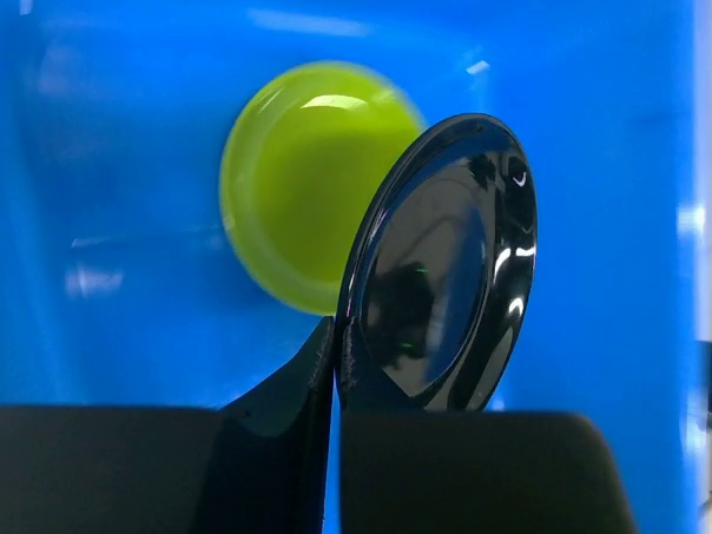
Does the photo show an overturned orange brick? Nope
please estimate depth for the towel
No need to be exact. I don't see the towel anywhere in the frame.
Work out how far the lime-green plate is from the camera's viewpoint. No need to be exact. 271 mm
